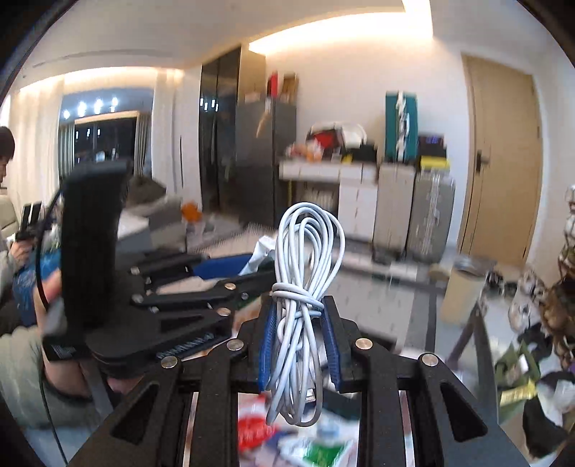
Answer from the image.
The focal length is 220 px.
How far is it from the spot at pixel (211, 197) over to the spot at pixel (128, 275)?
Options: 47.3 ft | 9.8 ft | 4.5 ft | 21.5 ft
9.8 ft
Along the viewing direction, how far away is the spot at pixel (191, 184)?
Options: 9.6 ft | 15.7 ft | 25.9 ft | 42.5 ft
9.6 ft
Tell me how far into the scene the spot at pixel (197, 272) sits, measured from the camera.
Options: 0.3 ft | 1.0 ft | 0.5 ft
0.5 ft
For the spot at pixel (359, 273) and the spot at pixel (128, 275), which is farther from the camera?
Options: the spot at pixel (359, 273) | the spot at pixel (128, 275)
the spot at pixel (359, 273)
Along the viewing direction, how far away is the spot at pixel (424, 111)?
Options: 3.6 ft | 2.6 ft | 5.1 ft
5.1 ft
